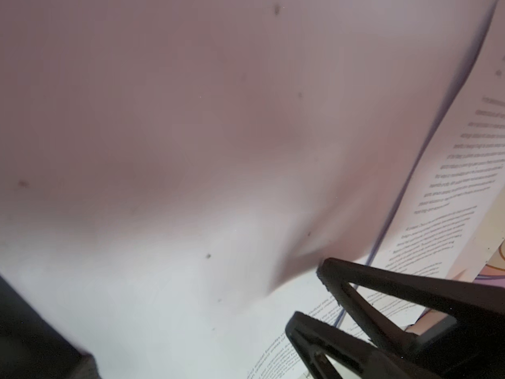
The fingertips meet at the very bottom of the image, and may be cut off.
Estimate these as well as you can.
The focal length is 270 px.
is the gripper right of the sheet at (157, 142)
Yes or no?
Yes
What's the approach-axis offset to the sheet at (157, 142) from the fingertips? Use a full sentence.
Measured along the approach axis, the fingertips are short of the sheet at (157, 142) by 1.1 cm.
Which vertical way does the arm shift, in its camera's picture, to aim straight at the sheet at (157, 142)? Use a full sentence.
To be aimed dead at the sheet at (157, 142), I should move in my camera view up.
